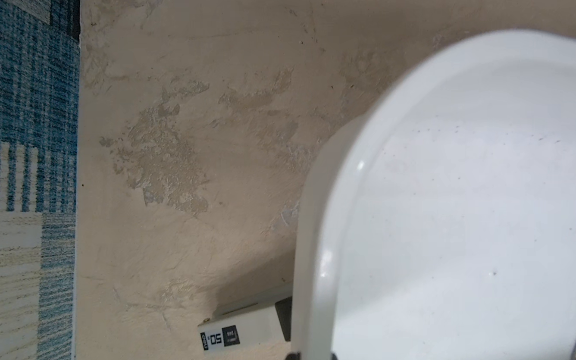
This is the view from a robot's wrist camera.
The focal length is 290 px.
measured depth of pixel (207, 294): 27 cm.
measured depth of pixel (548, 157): 14 cm.
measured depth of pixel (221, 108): 28 cm.
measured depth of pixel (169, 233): 29 cm.
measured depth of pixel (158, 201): 29 cm.
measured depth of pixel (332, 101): 24 cm.
